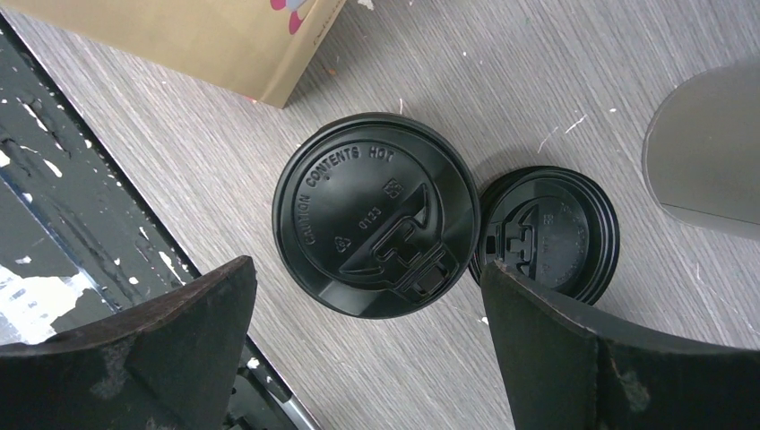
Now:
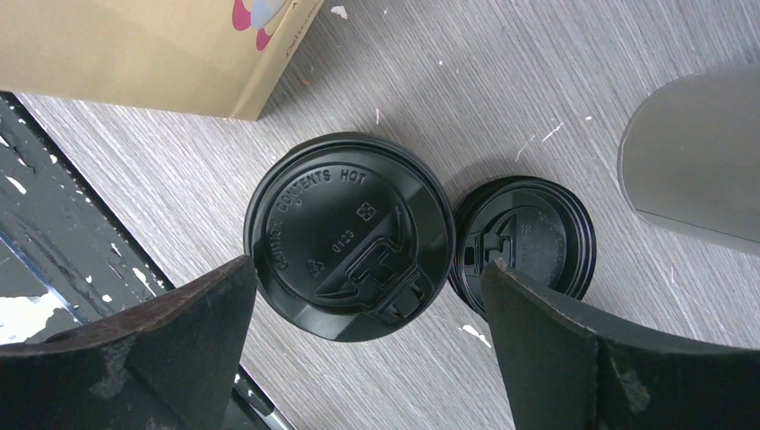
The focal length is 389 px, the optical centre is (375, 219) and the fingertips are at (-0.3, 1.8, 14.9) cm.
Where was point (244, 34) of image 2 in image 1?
[279, 14]
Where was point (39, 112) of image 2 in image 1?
[77, 98]
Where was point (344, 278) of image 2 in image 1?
[369, 255]
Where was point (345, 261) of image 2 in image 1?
[371, 238]
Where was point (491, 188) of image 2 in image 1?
[513, 177]
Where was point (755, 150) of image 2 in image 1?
out of view
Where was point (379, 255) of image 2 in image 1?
[405, 233]
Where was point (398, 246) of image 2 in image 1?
[423, 225]
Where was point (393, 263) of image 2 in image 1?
[419, 242]
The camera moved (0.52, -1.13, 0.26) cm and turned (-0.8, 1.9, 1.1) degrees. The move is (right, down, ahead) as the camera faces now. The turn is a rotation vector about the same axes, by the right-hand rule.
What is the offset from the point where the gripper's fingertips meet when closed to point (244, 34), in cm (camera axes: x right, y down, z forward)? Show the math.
Match in image 1: (279, 14)
Lens distortion: small
Without the rotation = (279, 14) rotated by (0.8, -1.9, -1.1) degrees = (260, 7)
Shift in y = 7 - 34 = -27 px
Pixels from centre = 7 - 219 = -212 px
Depth = (focal length * move down - pixels from centre * move ahead) / shift = (389 * (-1.13) - (-212) * 0.26) / (-27) = (-439.57 - (-55.12)) / (-27) = -384.45 / (-27) = 14.2 cm
Right of the camera = (x - centre x) * depth / focal length = (244 - 375) * 14.2 / 389 = -4.8 cm
Down from the camera = (y - centre y) * depth / focal length = (34 - 219) * 14.2 / 389 = -6.8 cm
Offset = (right, down, depth) - fingertips = (-4.8, -6.8, 14.2) - (-0.3, 1.8, 14.9) = (-4.5, -8.6, -0.7) cm
If I closed now, would that point be between the fingertips? no
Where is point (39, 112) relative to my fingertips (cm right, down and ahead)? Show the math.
Match in image 1: (77, 98)
Lens distortion: small
Without the rotation = (77, 98) rotated by (0.8, -1.9, -1.1) degrees = (52, 95)
Shift in y = 95 - 112 = -17 px
Pixels from centre = 95 - 219 = -124 px
Depth = (focal length * move down - pixels from centre * move ahead) / shift = (389 * (-1.13) - (-124) * 0.26) / (-17) = (-439.57 - (-32.24)) / (-17) = -407.33 / (-17) = 24.0 cm
Right of the camera ≈ -21.0 cm
Down from the camera ≈ -6.7 cm
Offset = (right, down, depth) - fingertips = (-21.0, -6.7, 24.0) - (-0.3, 1.8, 14.9) = (-20.7, -8.5, 9.1) cm
If I closed now, would that point be between the fingertips? no
